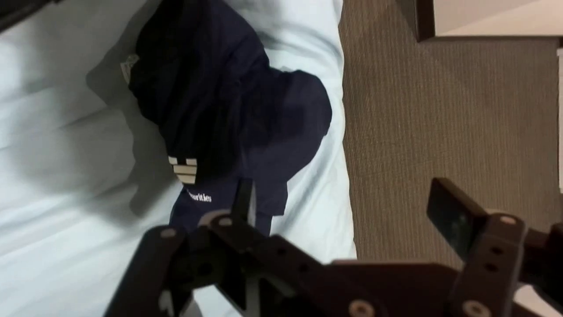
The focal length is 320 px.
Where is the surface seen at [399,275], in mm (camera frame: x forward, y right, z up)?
(91, 33, -33)

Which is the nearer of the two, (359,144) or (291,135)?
(291,135)

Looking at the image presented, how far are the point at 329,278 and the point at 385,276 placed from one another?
0.071 feet

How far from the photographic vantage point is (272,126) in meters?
0.31

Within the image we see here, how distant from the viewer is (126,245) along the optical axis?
1.090 feet

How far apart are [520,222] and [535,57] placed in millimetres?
2327

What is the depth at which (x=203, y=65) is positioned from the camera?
0.998 ft

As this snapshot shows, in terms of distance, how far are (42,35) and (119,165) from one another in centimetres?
13.4

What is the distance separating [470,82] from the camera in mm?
1656

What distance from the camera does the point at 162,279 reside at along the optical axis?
0.09m

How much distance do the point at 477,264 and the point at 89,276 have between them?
34.6 centimetres

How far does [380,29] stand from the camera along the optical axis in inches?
55.24

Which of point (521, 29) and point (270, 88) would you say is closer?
point (270, 88)

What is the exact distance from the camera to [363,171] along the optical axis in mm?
1381

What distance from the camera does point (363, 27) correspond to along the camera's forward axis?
1368mm

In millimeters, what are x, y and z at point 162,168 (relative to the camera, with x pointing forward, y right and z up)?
(348, -131, -9)

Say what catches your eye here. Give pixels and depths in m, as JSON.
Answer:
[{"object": "brown floor", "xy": [405, 145], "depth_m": 1.478}]

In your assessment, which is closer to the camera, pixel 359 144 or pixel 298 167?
pixel 298 167
